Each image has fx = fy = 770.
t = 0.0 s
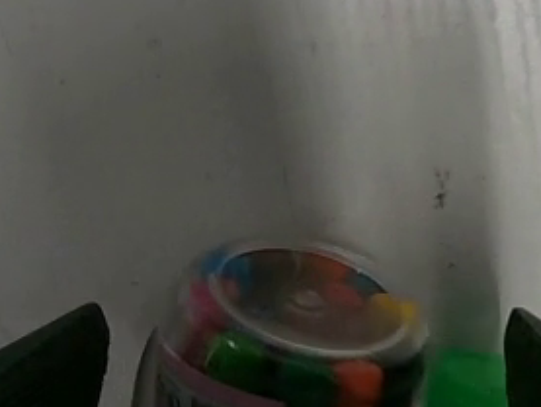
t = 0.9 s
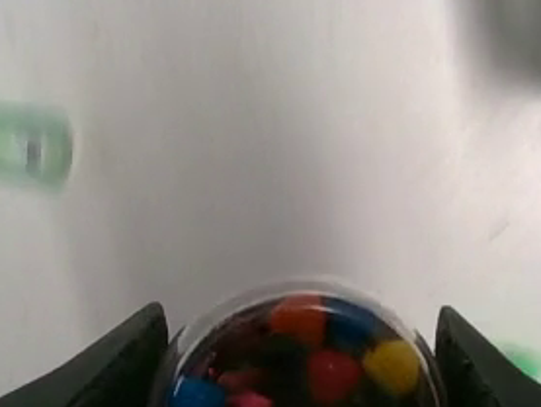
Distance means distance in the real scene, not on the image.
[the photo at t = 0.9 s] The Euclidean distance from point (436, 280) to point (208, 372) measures 199 mm.
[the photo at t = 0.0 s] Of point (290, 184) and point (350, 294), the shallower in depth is point (350, 294).
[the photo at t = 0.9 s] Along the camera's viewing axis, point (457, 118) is 289 mm out.
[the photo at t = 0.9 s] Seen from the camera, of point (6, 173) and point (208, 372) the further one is point (6, 173).
